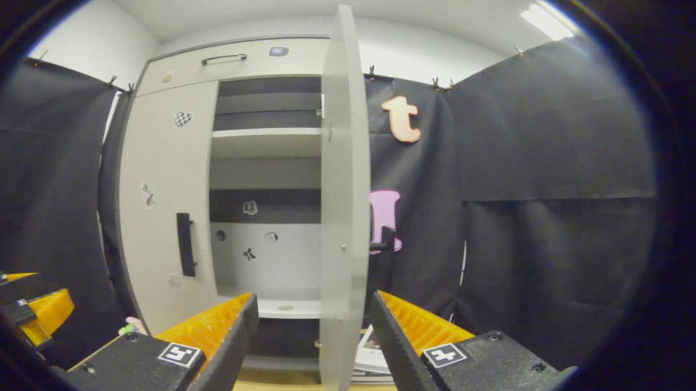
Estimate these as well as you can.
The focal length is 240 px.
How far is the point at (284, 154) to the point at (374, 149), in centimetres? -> 21.2 cm
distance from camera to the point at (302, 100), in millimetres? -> 475 mm
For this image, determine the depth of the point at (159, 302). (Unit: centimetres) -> 26.5 cm
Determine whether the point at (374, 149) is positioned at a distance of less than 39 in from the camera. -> Yep
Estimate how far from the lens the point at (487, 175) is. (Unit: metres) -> 0.532 m
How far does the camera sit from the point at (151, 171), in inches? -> 10.8 in
